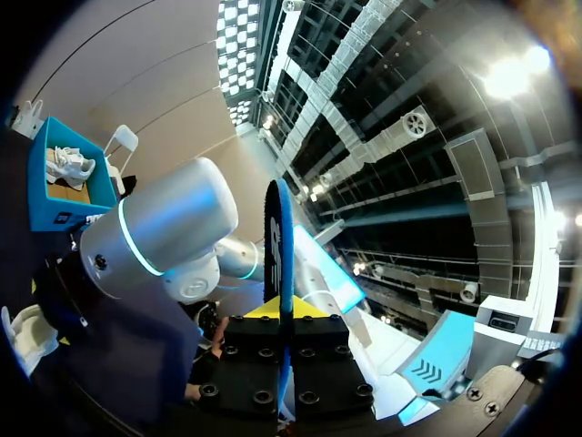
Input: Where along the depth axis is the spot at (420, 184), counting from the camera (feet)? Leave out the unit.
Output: 13.2
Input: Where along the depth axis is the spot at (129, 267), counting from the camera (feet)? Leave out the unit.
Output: 0.4
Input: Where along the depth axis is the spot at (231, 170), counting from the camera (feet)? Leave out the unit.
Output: 7.7
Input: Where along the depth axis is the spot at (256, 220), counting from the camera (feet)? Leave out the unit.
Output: 7.4
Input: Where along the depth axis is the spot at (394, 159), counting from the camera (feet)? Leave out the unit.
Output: 14.3
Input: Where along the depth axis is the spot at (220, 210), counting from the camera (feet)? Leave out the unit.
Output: 0.6
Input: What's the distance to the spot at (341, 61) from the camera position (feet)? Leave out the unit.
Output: 10.2
